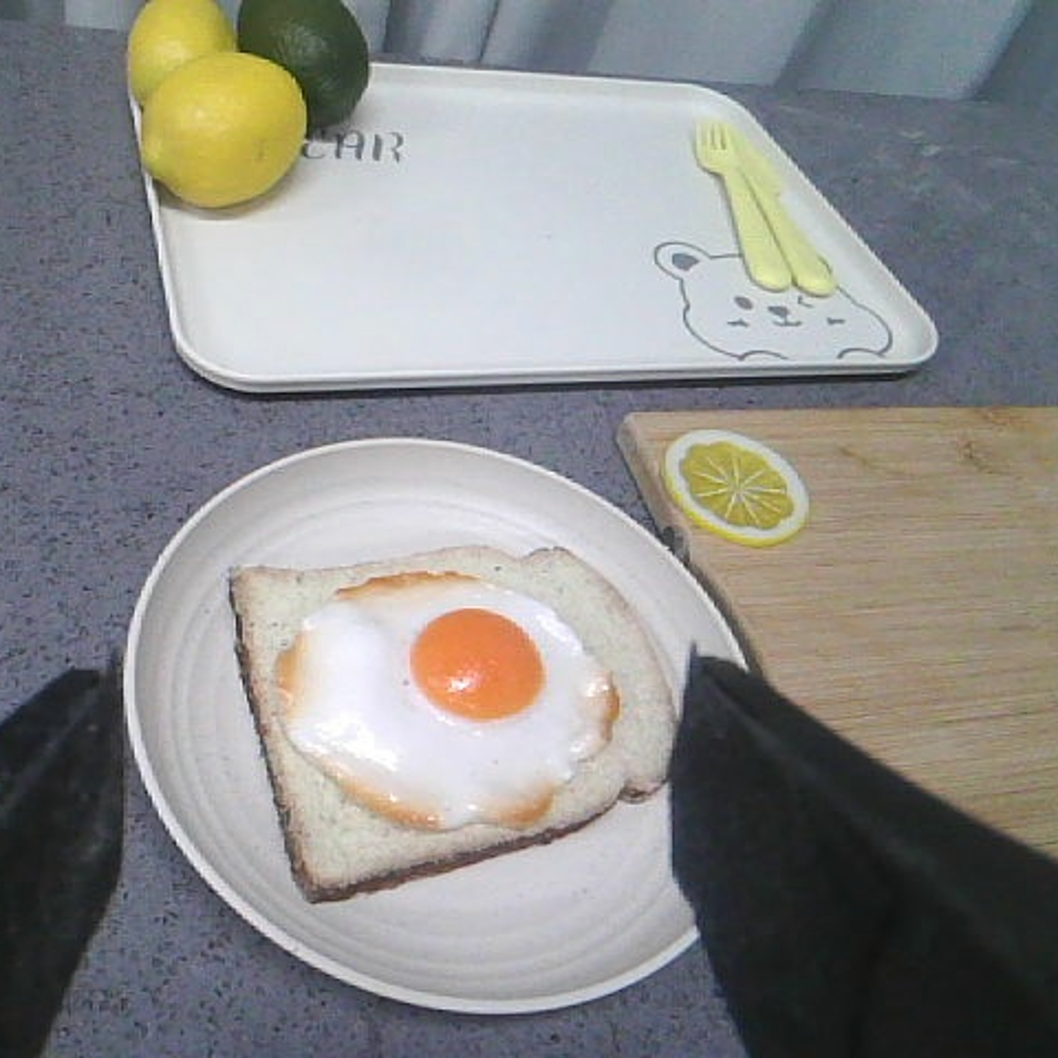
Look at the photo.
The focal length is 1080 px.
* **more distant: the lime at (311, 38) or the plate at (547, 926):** The lime.
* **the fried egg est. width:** 8.9 cm.
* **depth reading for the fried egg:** 32.7 cm.
